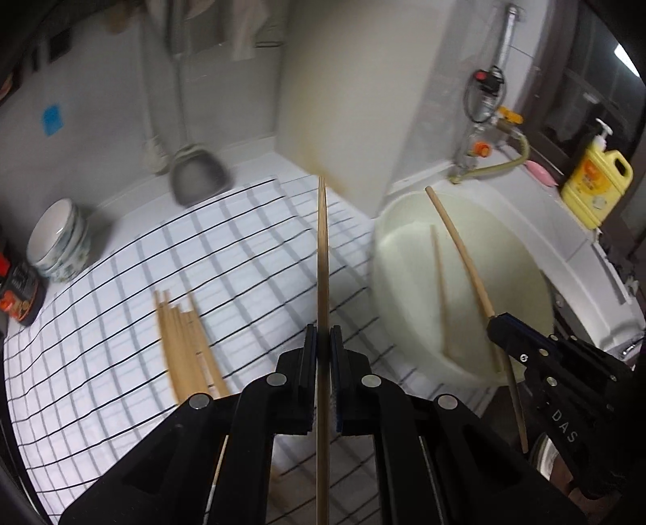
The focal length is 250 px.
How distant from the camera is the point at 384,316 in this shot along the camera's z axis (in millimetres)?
259

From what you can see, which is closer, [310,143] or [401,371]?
[401,371]

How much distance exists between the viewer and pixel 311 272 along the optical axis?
0.315 metres

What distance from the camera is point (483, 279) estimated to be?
324 mm

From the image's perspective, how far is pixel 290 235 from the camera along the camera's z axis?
1.143ft

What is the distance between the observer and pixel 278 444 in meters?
0.195

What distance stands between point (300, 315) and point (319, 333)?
0.160 m

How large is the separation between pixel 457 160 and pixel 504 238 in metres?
0.267

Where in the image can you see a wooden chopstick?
(323,249)

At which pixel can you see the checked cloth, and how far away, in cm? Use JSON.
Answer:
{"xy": [120, 323], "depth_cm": 23.2}

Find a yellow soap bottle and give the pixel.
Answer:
[594,177]

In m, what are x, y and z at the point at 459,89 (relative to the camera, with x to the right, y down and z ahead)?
(0.240, -0.316, 0.300)

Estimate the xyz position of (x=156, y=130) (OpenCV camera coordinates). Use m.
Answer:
(-0.270, -0.226, 0.288)

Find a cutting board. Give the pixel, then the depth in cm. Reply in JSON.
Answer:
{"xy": [344, 101], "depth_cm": 30.6}

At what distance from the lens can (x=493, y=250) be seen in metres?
0.355

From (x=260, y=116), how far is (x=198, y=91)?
0.146 metres

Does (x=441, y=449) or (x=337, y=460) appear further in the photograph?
(x=337, y=460)

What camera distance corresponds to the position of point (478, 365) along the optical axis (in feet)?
0.794

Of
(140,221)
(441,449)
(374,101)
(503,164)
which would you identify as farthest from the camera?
(503,164)

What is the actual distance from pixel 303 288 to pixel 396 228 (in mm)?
162

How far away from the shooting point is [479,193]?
0.510 meters

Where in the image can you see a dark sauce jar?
(20,290)
